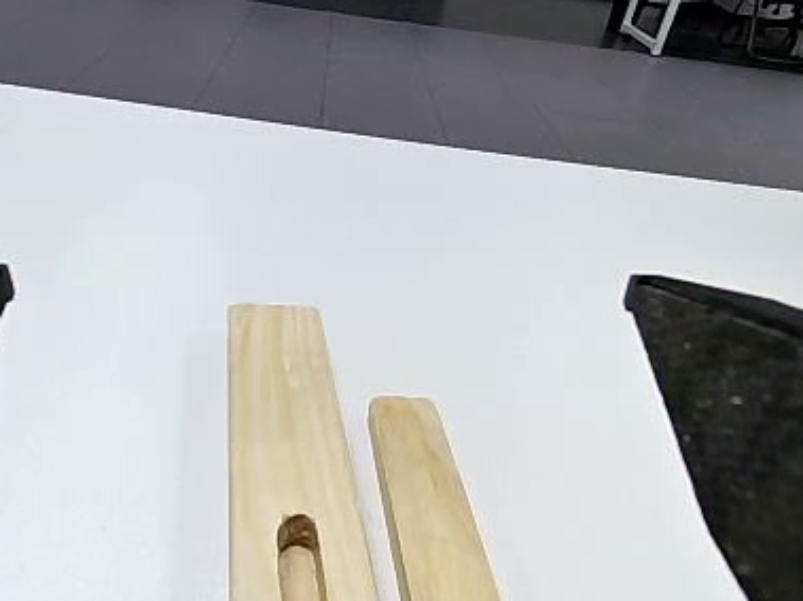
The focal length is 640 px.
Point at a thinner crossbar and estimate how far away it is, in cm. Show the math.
Pixel: (445, 540)
Opposite edges: (394, 568), (483, 546)
Size in pixels = √((483 - 394)² + (568 - 546)²) = 92 px
True size ≈ 2.6 cm
Distance = focal length × true size / size in pixels = 640 × 2.6 / 92 = 18.1 cm
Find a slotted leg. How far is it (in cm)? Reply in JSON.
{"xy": [295, 498], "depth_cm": 17.4}
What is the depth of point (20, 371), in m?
0.23
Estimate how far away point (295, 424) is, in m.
0.20
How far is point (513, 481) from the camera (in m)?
0.21
